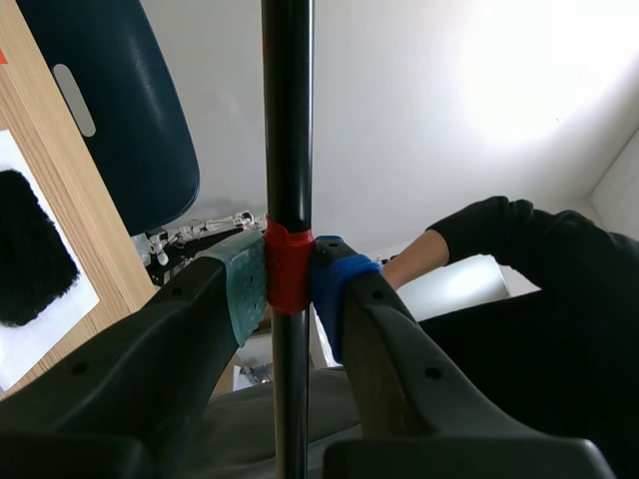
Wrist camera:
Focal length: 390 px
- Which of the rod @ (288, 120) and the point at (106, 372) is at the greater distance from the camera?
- Looks like the rod @ (288, 120).
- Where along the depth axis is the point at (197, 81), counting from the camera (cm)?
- Roughly 135 cm from the viewpoint.
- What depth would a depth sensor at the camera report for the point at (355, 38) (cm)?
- It's 132 cm away.
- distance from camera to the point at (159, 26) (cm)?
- Roughly 117 cm from the viewpoint.
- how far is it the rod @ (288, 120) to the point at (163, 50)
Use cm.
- Around 136 cm, point to point.
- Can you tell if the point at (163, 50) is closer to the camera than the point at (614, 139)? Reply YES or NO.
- YES
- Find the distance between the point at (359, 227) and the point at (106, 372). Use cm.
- About 215 cm apart.
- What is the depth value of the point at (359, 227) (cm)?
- The depth is 219 cm.
